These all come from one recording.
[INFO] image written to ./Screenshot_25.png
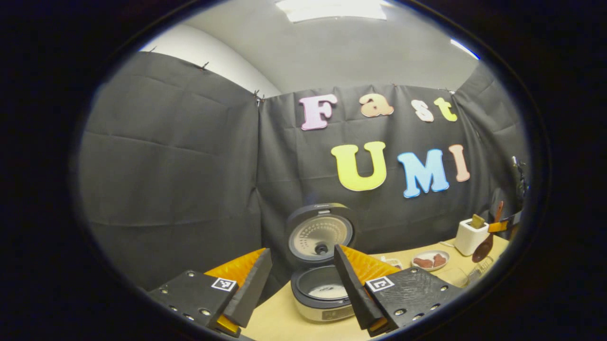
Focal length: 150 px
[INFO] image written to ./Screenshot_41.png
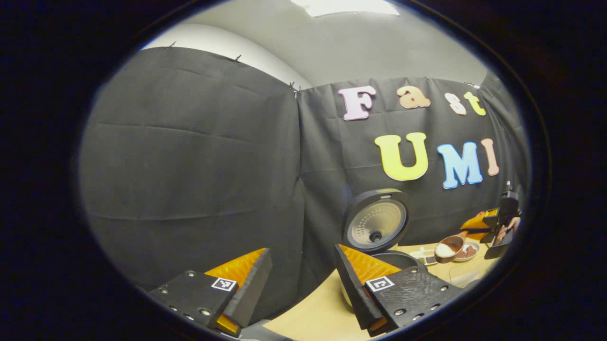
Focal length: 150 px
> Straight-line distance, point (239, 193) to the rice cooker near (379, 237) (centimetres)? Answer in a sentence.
Taking depth into account, point (239, 193) and the rice cooker near (379, 237) are 64.5 centimetres apart.
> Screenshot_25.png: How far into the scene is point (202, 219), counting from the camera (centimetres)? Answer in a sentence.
From the lens, point (202, 219) is about 61.1 centimetres away.
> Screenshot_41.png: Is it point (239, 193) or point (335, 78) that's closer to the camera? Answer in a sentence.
Between point (239, 193) and point (335, 78), the one closer to the camera is point (239, 193).
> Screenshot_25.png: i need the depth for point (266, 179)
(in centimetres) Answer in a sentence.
Point (266, 179) is at a depth of 104.3 centimetres.
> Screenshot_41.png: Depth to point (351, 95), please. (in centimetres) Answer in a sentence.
From the lens, point (351, 95) is about 104.1 centimetres away.
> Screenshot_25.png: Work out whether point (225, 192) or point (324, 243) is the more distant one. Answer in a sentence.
Seen from the camera, of point (225, 192) and point (324, 243) the further one is point (225, 192).
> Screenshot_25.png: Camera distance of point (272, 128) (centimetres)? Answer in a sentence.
Seen from the camera, point (272, 128) lies at a depth of 114.5 centimetres.
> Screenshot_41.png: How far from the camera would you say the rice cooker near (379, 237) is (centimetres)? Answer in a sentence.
The depth at the rice cooker near (379, 237) is 42.2 centimetres.
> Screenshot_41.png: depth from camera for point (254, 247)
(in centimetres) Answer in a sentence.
Relative to the camera, point (254, 247) sits at a depth of 68.1 centimetres.
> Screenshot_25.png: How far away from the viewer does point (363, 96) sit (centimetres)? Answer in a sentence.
Point (363, 96) lies at roughly 103.0 centimetres from the camera.
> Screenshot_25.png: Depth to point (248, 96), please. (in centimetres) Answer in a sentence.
The distance between the lens and point (248, 96) is 114.1 centimetres.
